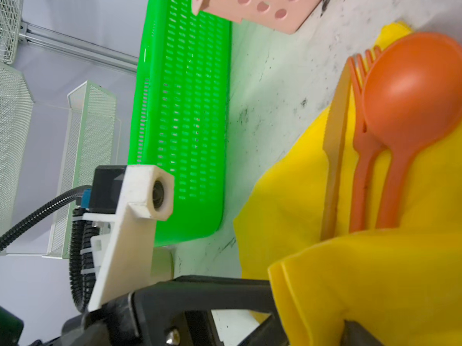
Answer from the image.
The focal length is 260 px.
Q: If the screen darkens row by row starting at the bottom, which of the fork at pixel (367, 145) or the orange spoon at pixel (418, 91) goes dark first?
A: the fork
Q: Pushing a blind up over this picture from the bottom, which disappears first: the orange spoon at pixel (418, 91) or the fork at pixel (367, 145)?
A: the fork
Q: Nudging the orange spoon at pixel (418, 91) sideways with fingers on its right side in the camera's view: away from the gripper or toward the gripper?
A: toward the gripper
